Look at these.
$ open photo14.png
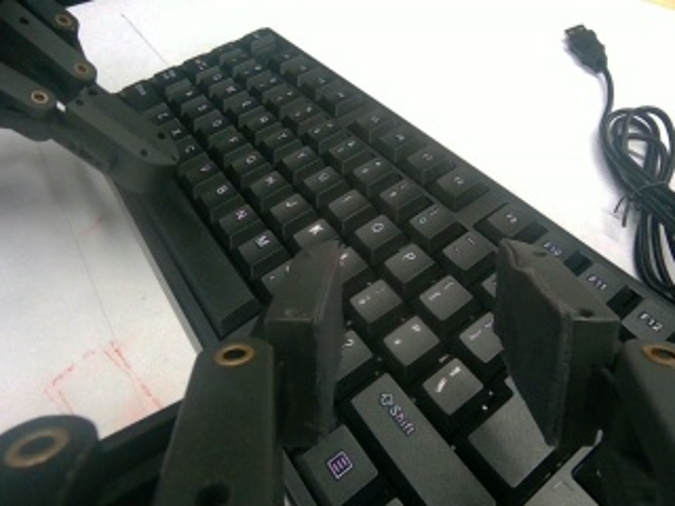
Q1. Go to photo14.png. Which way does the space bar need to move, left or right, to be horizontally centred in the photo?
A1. right

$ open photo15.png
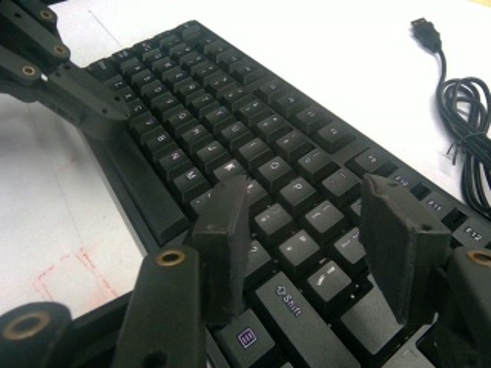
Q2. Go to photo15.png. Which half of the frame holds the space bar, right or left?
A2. left

